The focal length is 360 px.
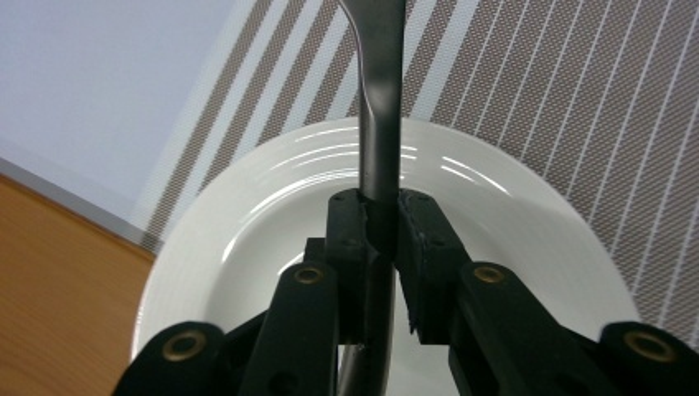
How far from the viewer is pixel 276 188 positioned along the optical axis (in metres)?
0.18

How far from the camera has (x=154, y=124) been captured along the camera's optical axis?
223 mm

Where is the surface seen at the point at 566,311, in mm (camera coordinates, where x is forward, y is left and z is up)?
(139, -85, -44)

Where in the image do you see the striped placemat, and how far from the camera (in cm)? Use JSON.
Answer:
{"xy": [577, 99], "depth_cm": 17.7}

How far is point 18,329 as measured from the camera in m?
0.22

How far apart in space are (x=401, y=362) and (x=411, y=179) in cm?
8.9

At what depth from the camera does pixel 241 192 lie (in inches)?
6.86

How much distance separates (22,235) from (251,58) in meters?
0.19

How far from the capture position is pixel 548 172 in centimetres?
17.6

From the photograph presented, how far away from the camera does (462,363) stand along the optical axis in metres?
0.07

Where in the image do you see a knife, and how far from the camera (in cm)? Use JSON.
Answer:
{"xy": [381, 122], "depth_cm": 8.2}

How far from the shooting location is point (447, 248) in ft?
0.24

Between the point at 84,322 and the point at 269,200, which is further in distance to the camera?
the point at 84,322

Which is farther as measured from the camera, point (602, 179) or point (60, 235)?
point (60, 235)

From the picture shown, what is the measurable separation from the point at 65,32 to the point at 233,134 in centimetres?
15.4

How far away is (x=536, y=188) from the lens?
0.14m

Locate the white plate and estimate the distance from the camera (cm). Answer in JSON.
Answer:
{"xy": [248, 238], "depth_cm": 18.3}

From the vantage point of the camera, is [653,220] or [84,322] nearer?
[653,220]

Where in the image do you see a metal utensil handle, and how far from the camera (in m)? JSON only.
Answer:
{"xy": [381, 99], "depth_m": 0.081}

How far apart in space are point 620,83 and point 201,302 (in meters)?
0.23

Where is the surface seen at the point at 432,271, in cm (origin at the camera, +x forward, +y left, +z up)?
(7.1, -1.7, -1.5)
